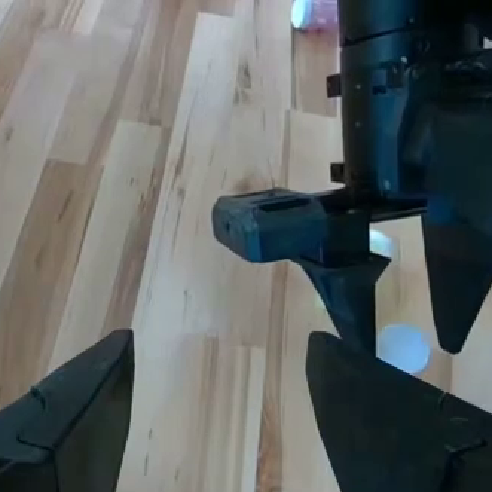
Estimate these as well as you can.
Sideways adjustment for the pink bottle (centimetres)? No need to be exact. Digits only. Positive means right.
11

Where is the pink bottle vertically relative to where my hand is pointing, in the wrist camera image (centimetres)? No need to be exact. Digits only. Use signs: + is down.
-12

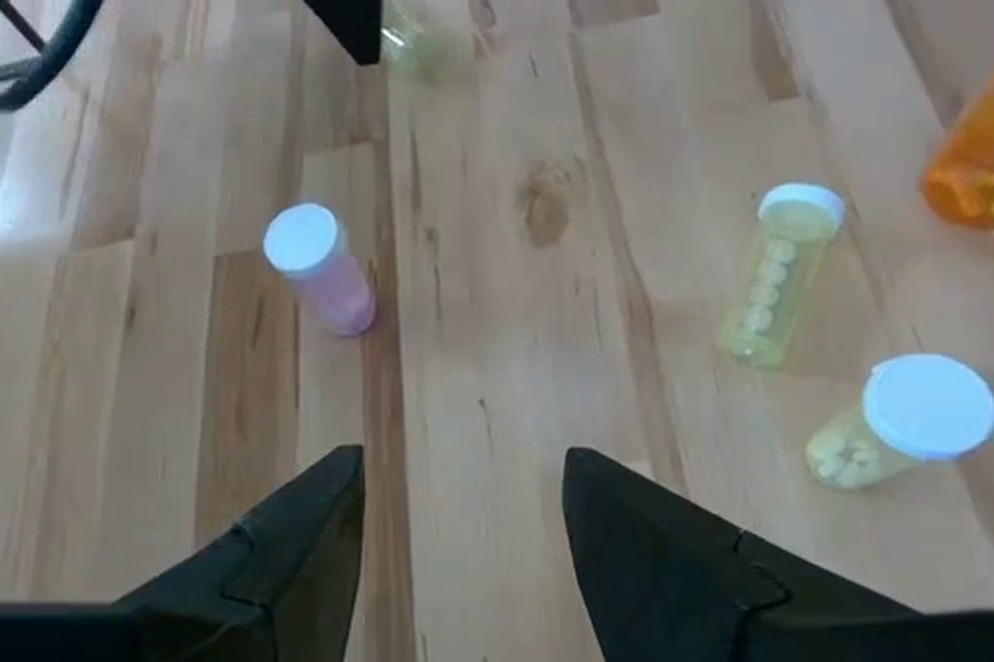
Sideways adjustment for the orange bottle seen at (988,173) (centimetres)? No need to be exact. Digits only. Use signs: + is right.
18

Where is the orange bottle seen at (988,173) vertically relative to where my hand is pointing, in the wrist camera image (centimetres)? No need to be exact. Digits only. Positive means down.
-4

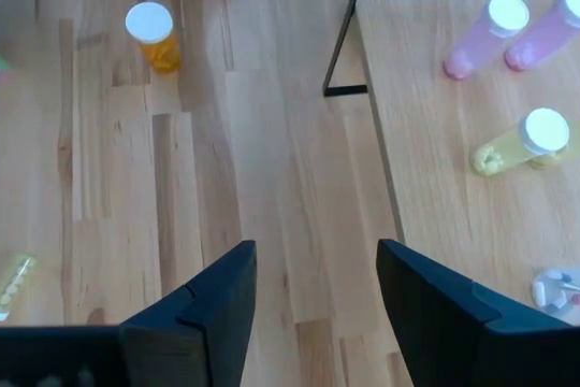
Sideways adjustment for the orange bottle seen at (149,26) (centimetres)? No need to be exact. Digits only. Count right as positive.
-15

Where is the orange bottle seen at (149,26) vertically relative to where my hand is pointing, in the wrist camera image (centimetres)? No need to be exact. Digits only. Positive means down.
-9

